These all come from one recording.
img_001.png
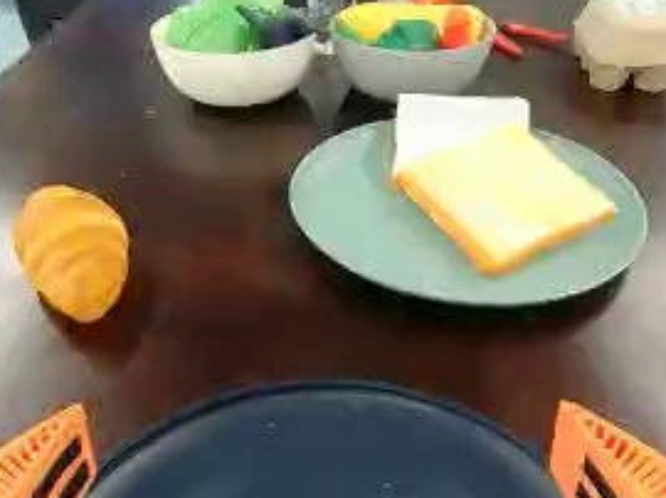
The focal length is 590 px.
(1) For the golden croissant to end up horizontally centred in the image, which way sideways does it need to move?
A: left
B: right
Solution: B: right
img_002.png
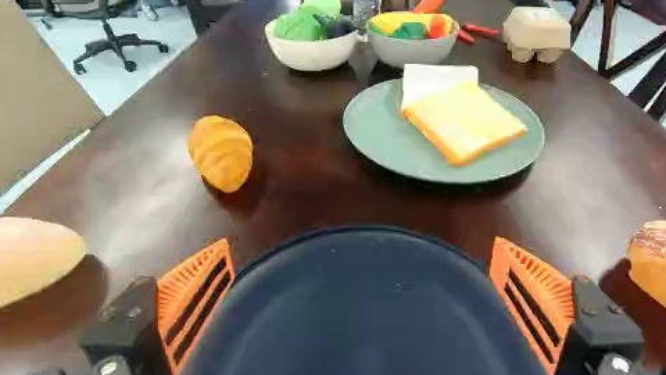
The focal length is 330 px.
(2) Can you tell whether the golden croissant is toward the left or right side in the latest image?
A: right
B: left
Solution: B: left
